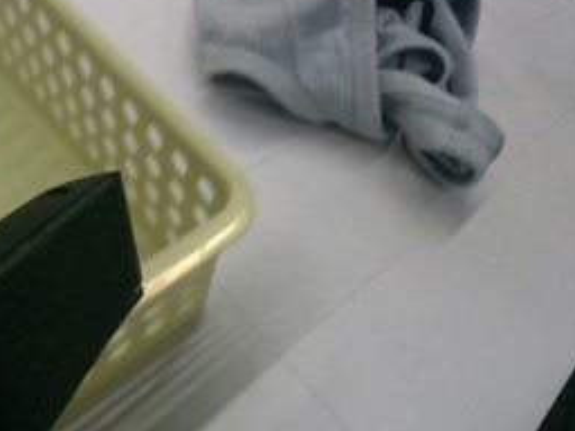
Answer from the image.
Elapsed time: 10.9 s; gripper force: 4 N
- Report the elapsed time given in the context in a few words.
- 10.9 s
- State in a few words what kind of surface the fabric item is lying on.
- On a pale surface with thin seam lines
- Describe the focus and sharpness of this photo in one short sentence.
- The image is somewhat soft and grainy, with some blur.
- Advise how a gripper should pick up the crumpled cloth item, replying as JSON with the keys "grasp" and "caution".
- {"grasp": "pinch a raised fold of the fabric and lift slowly", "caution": "loose parts may hang down and snag"}
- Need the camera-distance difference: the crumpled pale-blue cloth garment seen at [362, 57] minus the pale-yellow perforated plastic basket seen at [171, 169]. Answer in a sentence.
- The camera's distance to the crumpled pale-blue cloth garment seen at [362, 57] is greater than its distance to the pale-yellow perforated plastic basket seen at [171, 169] by 8.8 centimeters.
